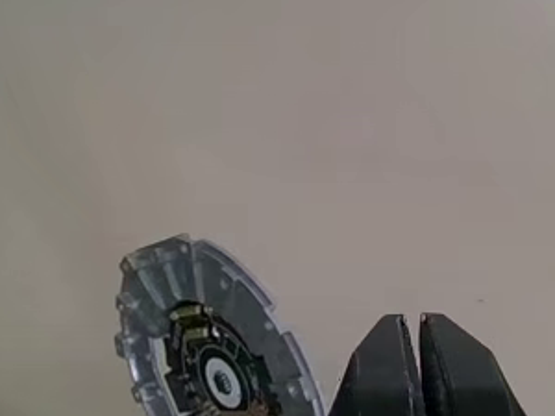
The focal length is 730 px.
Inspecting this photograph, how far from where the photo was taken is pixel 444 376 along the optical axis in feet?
0.254

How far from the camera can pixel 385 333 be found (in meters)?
0.090

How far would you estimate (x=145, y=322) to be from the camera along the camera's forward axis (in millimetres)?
227

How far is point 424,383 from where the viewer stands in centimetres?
8.2

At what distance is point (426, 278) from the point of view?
35.0 cm

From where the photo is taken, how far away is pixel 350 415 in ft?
0.247

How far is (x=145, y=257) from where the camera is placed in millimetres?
212

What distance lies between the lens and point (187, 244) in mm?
193

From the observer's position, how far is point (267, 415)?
0.646 ft
